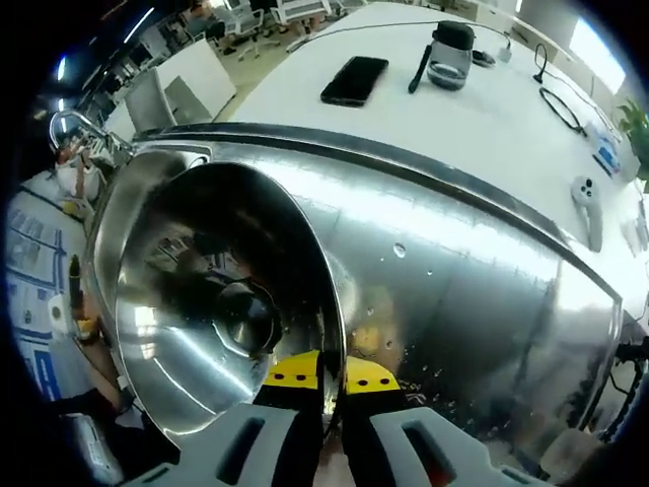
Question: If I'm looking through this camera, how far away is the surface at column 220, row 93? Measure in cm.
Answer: 133.0 centimetres

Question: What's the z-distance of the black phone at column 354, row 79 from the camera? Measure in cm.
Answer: 27.7 centimetres

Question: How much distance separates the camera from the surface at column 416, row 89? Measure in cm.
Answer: 26.5 centimetres

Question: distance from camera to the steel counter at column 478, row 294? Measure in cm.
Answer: 15.2 centimetres

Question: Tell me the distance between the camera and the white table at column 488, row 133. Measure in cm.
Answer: 23.1 centimetres

